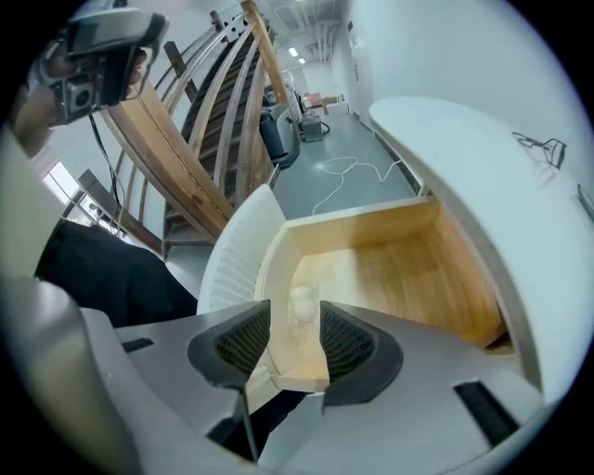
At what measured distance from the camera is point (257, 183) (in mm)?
1197

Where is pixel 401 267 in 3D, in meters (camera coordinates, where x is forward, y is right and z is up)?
(0.236, 0.205, -0.065)

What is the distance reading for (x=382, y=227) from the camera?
23.3cm

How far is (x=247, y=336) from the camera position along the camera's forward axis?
77 millimetres

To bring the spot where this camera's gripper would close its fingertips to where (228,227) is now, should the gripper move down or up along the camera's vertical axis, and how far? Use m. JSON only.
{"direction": "up", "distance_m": 0.061}

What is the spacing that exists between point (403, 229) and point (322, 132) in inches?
95.83

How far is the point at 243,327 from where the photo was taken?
2.93 inches

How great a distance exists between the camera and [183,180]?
412mm

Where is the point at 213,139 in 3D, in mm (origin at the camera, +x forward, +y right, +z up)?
(1206, -892, 1021)

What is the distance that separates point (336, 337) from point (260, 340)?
56 mm

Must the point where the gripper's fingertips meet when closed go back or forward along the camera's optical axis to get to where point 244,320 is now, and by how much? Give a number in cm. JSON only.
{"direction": "back", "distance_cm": 3.1}

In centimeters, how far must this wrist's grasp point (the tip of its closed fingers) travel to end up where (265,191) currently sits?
14.4

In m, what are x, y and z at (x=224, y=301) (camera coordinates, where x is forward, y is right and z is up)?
(0.122, -0.072, -0.066)

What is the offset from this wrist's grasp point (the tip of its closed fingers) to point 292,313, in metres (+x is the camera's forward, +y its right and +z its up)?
(0.124, -0.001, -0.086)

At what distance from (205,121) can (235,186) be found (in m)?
0.538

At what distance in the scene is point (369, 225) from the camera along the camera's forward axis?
23.0 cm

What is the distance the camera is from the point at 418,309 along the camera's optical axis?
18.5 centimetres

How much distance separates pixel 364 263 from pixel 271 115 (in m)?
1.665

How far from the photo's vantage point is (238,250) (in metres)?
0.157

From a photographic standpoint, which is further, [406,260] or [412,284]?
[406,260]

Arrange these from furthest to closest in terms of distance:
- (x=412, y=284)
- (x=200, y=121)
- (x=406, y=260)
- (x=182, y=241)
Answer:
1. (x=182, y=241)
2. (x=200, y=121)
3. (x=406, y=260)
4. (x=412, y=284)

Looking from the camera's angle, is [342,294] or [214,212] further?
[214,212]

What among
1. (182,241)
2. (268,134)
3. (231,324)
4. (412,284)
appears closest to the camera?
(231,324)

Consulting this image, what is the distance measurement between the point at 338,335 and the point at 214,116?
79.83 inches

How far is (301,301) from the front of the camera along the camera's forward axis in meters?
0.228

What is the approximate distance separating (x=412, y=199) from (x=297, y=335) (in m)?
0.304

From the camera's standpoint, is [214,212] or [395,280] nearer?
[395,280]
